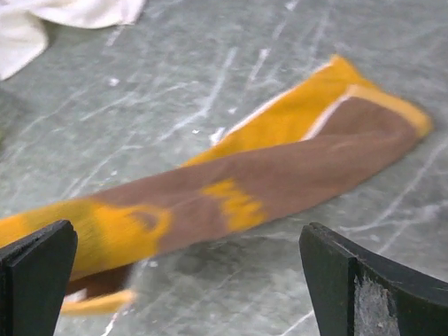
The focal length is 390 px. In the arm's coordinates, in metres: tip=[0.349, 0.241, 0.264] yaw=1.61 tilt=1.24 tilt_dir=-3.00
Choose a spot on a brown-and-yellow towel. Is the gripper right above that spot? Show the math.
Brown-and-yellow towel: at (334, 129)
Spot straight below the gripper: (275, 289)
Gap right in the image ~ 0.073 m
Gap up in the image ~ 0.156 m
Image right, in the arm's axes = (cos(yaw), sin(yaw)) = (cos(1.61), sin(1.61)) = (-0.039, 0.999)
Image up, in the arm's axes = (-sin(yaw), cos(yaw)) = (-0.999, -0.039)
Move = gap right * image right + gap up * image up = 0.073 * (-0.039, 0.999) + 0.156 * (-0.999, -0.039) = (-0.159, 0.067) m
Target = tip + move = (0.349, 0.241) + (-0.159, 0.067) = (0.190, 0.308) m
Distance to move = sqrt((-0.159)**2 + 0.067**2) = 0.173 m
Lined up (within 0.02 m)? 0.173 >= 0.02, so no
